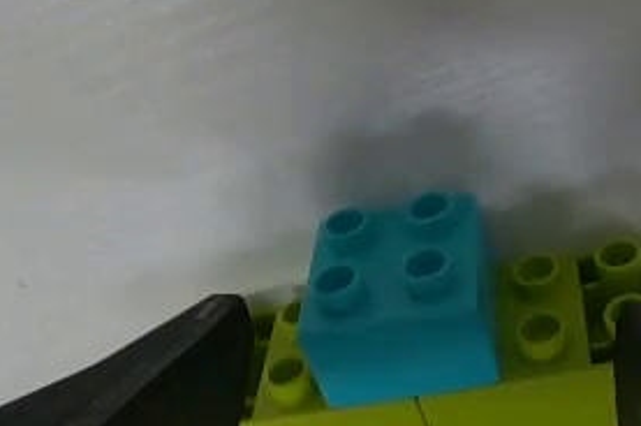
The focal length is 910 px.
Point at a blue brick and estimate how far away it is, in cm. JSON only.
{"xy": [399, 302], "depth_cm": 14.3}
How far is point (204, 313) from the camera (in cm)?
13.4
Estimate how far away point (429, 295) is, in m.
0.141
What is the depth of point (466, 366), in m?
0.146
